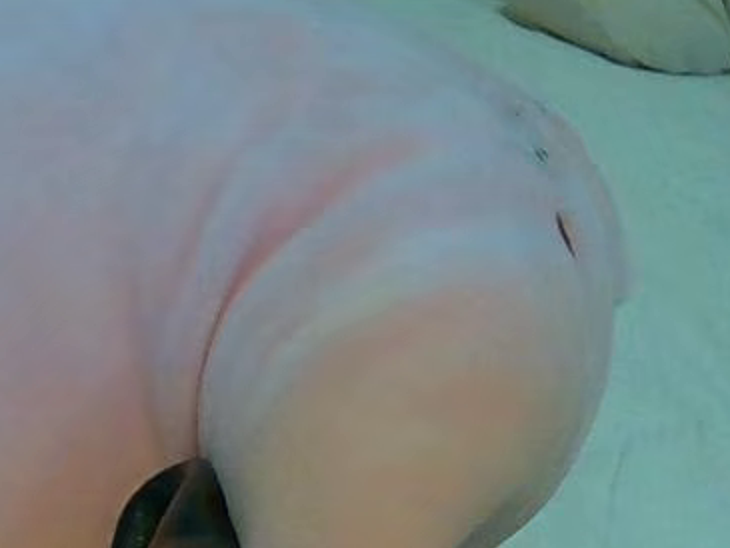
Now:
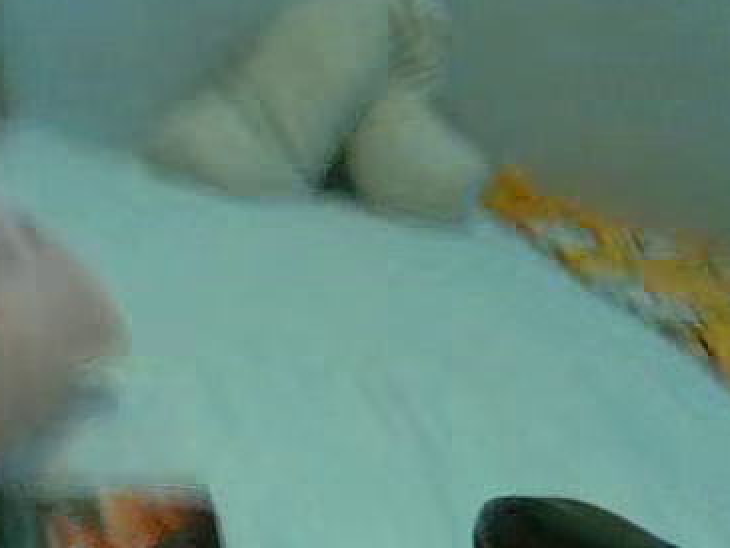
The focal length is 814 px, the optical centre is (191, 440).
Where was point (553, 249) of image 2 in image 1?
out of view
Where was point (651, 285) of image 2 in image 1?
out of view
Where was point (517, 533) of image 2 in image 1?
on the gripper
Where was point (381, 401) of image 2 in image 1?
out of view
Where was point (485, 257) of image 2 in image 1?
out of view
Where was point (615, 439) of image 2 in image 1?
out of view
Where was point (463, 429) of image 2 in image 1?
out of view
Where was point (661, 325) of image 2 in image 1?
out of view
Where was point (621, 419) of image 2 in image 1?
out of view
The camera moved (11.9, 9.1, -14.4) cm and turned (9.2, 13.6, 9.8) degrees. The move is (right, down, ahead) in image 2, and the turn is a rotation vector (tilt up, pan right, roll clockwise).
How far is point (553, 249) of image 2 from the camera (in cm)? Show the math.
Match in image 1: out of view, so can't triangulate
Depth ≈ 99.3 cm
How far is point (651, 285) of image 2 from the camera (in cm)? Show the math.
Match in image 1: out of view, so can't triangulate
Depth ≈ 94.1 cm
